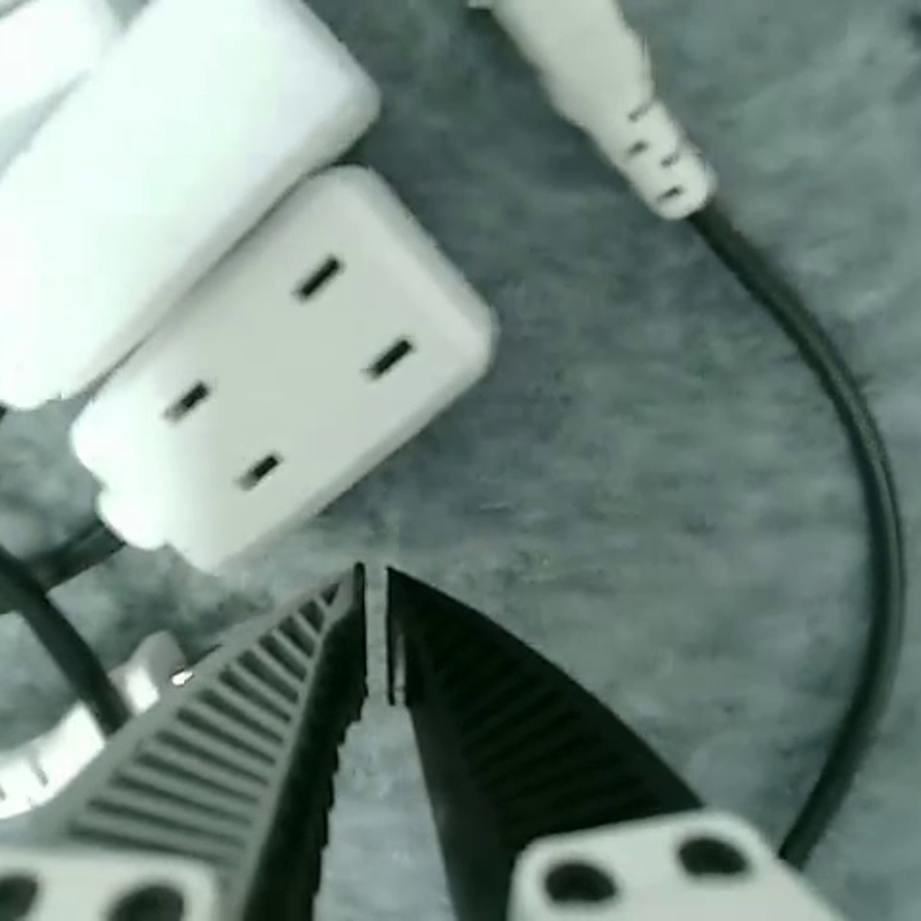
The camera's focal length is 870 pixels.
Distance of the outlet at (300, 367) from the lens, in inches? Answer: Approximately 3.7 inches.
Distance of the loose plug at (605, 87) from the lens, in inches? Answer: Approximately 3.6 inches.
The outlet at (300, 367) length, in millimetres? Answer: Approximately 50 millimetres.
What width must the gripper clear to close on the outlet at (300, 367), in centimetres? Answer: It's about 2.8 centimetres across.
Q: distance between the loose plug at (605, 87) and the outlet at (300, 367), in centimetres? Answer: That's roughly 4.4 centimetres.
